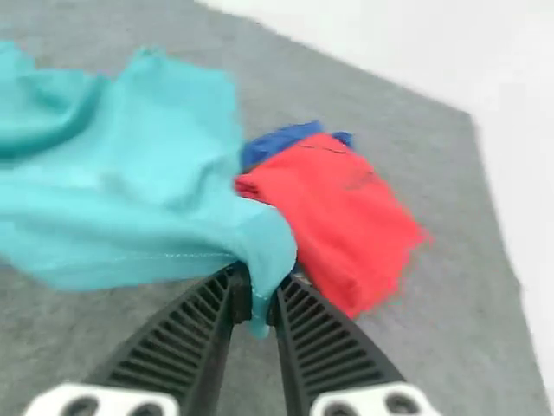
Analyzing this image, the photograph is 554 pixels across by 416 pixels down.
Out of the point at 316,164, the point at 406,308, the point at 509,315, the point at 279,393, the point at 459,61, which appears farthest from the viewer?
the point at 459,61

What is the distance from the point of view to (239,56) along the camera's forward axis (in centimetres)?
48.5

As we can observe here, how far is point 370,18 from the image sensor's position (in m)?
0.521

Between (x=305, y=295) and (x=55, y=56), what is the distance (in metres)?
0.384

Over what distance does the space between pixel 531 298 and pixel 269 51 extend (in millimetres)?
473

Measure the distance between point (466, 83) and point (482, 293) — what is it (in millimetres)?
318

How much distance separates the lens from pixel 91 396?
71mm

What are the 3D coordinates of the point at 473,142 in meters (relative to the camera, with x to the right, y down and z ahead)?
(0.303, -0.106, 0.633)

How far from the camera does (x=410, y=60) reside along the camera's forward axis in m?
0.572

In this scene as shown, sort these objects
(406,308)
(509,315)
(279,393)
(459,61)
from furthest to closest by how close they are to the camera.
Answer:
1. (459,61)
2. (509,315)
3. (406,308)
4. (279,393)

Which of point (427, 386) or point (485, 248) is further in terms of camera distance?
point (485, 248)

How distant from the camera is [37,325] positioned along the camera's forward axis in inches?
10.95

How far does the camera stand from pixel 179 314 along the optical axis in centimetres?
10.2

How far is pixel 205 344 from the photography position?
94mm

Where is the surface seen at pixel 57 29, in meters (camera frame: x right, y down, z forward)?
(-0.227, -0.178, 0.390)

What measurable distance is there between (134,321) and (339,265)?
170 millimetres

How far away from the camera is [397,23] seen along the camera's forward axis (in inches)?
20.72

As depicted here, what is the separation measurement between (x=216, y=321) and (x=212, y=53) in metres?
0.429

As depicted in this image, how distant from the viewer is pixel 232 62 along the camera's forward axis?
1.559 feet

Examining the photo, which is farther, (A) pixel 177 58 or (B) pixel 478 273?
(B) pixel 478 273

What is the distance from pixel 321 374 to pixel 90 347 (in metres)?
0.259

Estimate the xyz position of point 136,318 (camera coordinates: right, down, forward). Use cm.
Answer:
(-11.7, 8.6, 30.8)
